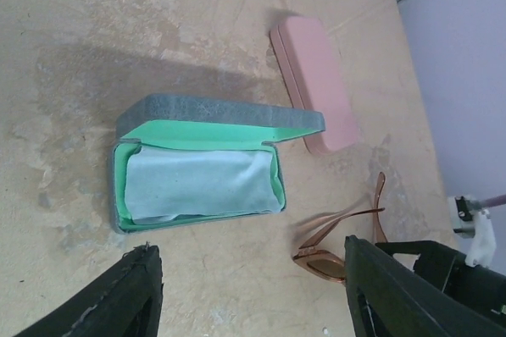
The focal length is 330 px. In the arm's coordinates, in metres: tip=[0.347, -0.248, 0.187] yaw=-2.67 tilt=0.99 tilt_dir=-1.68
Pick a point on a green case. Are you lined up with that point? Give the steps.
Green case: pixel (176, 122)
Spot straight below the gripper: (89, 257)
Error right in the image ≈ 0.018 m
Error up in the image ≈ 0.077 m
Image right, in the arm's axes = (cos(yaw), sin(yaw)) = (cos(-2.67), sin(-2.67)) = (-0.891, -0.454)
Image up, in the arm's axes = (-sin(yaw), cos(yaw)) = (0.454, -0.891)
Move = error right * image right + error up * image up = 0.018 * (-0.891, -0.454) + 0.077 * (0.454, -0.891) = (0.019, -0.077) m
New position = tip + move = (0.347, -0.248) + (0.019, -0.077) = (0.366, -0.325) m
Distance to move = sqrt(0.019^2 + (-0.077)^2) = 0.079 m
Lined up (within 0.02 m)? 0.079 >= 0.02, so no
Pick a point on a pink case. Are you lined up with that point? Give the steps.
Pink case: pixel (308, 64)
Spot straight below the gripper: (89, 257)
Error right in the image ≈ 0.197 m
Error up in the image ≈ 0.205 m
Image right, in the arm's axes = (cos(yaw), sin(yaw)) = (cos(-2.67), sin(-2.67)) = (-0.891, -0.454)
Image up, in the arm's axes = (-sin(yaw), cos(yaw)) = (0.454, -0.891)
Move = error right * image right + error up * image up = 0.197 * (-0.891, -0.454) + 0.205 * (0.454, -0.891) = (-0.082, -0.272) m
New position = tip + move = (0.347, -0.248) + (-0.082, -0.272) = (0.265, -0.520) m
Distance to move = sqrt((-0.082)^2 + (-0.272)^2) = 0.284 m
Lined up (within 0.02 m)? 0.284 >= 0.02, so no
